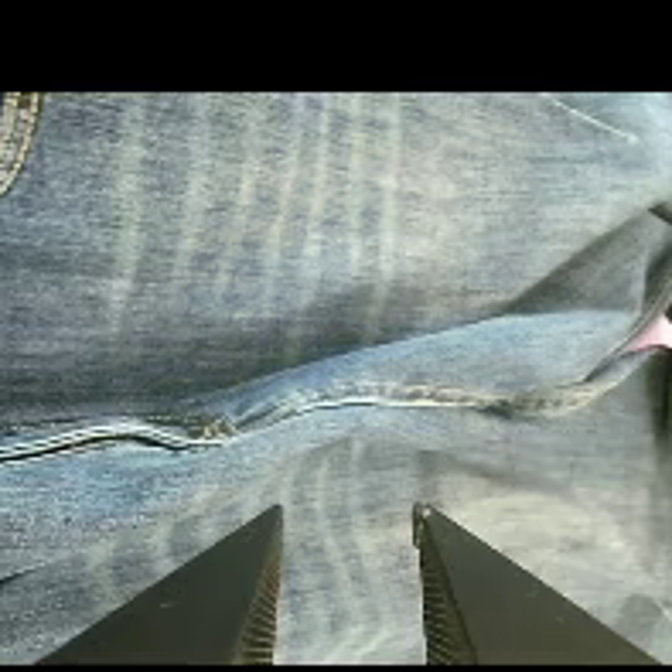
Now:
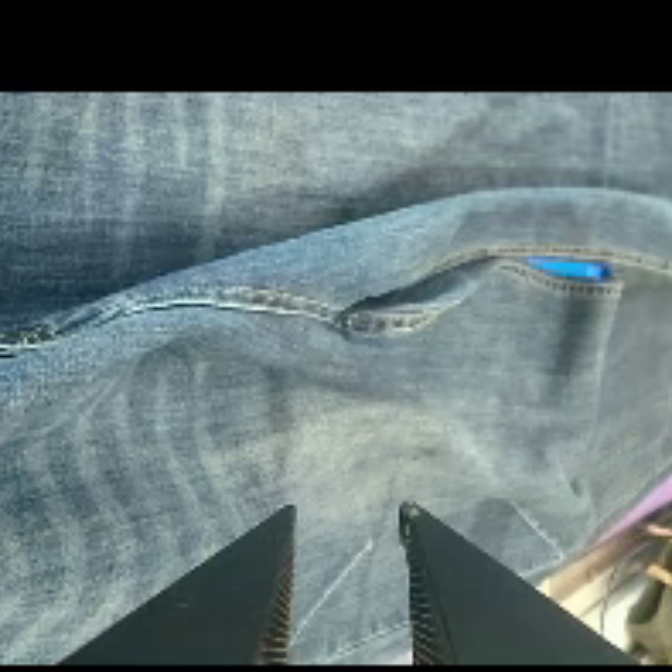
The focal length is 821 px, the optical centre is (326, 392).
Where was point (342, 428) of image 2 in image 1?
[489, 515]
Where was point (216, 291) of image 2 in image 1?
[381, 389]
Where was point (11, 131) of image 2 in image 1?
[210, 242]
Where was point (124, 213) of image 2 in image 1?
[297, 313]
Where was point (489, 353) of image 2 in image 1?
[640, 444]
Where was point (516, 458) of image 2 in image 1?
[663, 554]
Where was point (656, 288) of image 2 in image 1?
out of view
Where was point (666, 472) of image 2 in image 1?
out of view
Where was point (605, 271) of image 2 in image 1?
out of view
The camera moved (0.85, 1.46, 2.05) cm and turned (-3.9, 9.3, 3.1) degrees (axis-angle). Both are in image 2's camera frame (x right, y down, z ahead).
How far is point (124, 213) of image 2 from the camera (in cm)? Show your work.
In image 1: (297, 313)
Lens distortion: small
Without the rotation = (297, 313) rotated by (3.9, -9.3, -3.1) degrees = (155, 259)
Disparity in y = 259 - 213 = 46 px
Pixels from centre = 259 - 392 = -133 px
Depth = (focal length * move down - pixels from centre * move ahead) / disparity = (821 * 1.46 - (-133) * 2.05) / 46 = (1198.66 - (-272.65)) / 46 = 1471.31 / 46 = 32.0 cm
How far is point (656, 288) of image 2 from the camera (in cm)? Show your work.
In image 1: out of view, so can't triangulate
Estimated depth ~ 76.0 cm
